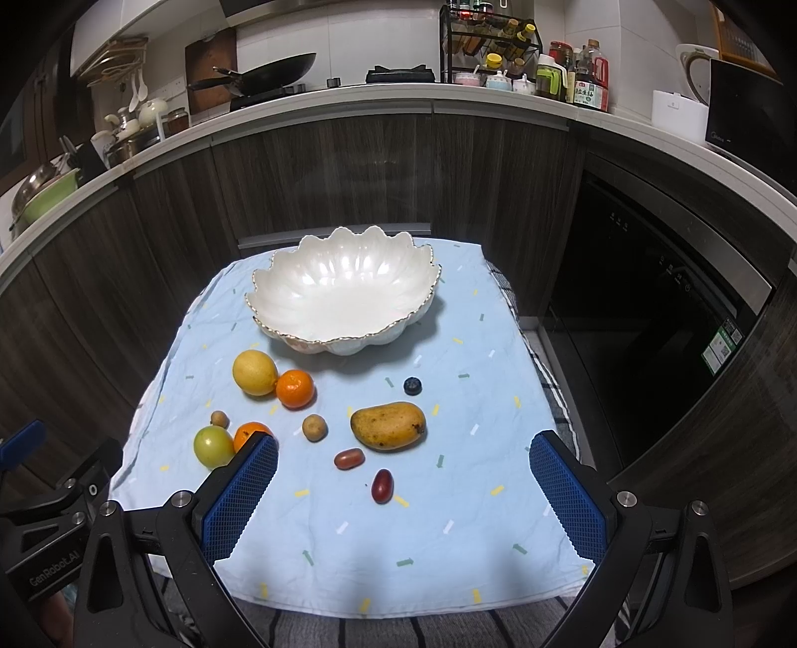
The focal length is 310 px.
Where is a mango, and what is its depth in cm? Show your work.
Pixel: (389, 425)
Edge pixels: (354, 434), (425, 420)
Apparent size = √((425 − 354)² + (434 − 420)²) = 72 px
True size ≈ 7.3 cm
Depth = focal length × true size ÷ apparent size = 310 × 7.3 ÷ 72 = 31.4 cm
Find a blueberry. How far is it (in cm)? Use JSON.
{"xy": [413, 385], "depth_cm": 35.1}
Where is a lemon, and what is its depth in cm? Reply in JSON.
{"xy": [255, 373], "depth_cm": 32.7}
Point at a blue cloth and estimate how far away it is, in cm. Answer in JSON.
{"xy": [448, 538], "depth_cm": 23.5}
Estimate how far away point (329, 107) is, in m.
0.55
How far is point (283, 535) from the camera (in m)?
0.23
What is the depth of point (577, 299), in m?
0.76
